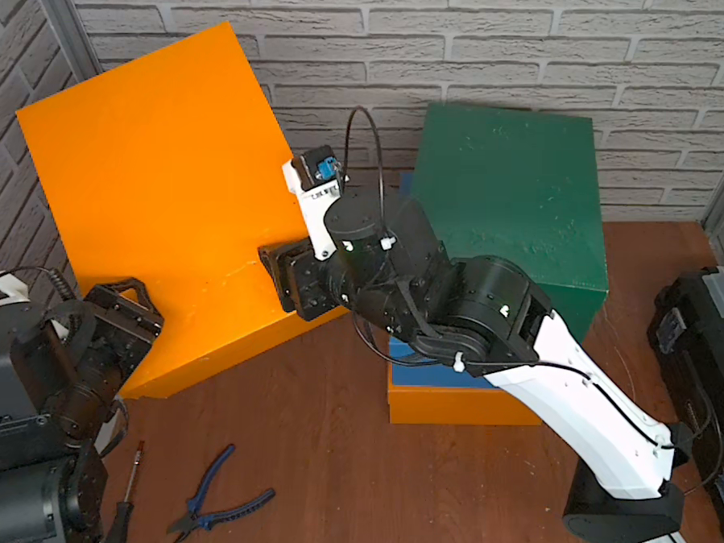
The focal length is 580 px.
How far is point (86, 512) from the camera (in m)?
0.372
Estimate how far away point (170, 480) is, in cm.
88.0
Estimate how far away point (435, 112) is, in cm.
88.9
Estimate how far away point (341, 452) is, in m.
0.916
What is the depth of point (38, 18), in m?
0.875
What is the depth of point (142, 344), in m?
0.499
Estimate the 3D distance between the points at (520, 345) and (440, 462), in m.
0.540
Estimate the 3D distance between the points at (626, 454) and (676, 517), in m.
0.066
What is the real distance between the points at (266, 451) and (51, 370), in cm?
56.1
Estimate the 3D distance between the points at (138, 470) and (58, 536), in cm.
59.2
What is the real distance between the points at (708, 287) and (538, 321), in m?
0.583
